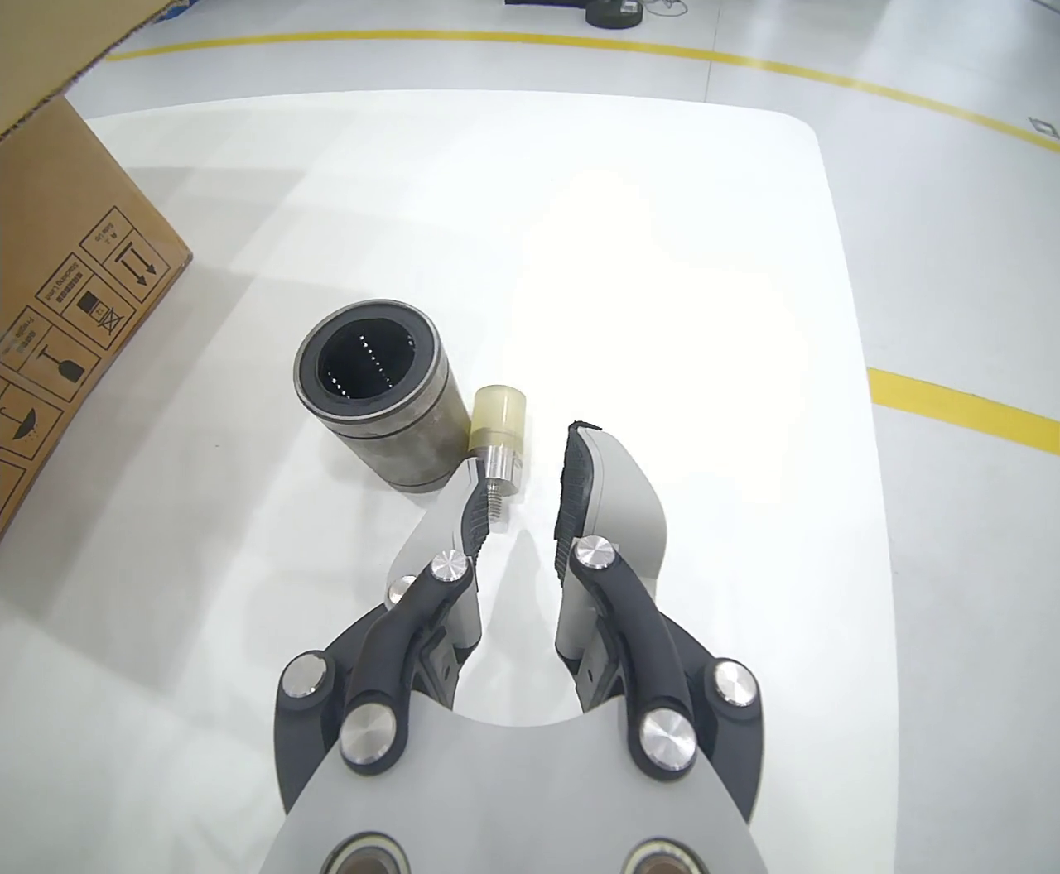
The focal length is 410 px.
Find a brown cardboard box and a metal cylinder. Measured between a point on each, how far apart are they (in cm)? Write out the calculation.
Brown cardboard box: at (89, 256), depth ≈ 20.5 cm
Metal cylinder: at (369, 368), depth ≈ 15.6 cm
Difference across the image ≈ 19.8 cm
Depth difference = 20.5 - 15.6 = 4.9 cm
Total distance = sqrt(difference across the image^2 + depth difference^2) = sqrt(19.8^2 + 4.9^2) = 20.4 cm
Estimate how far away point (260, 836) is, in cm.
13.9
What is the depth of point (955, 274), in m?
1.028
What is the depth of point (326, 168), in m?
0.300
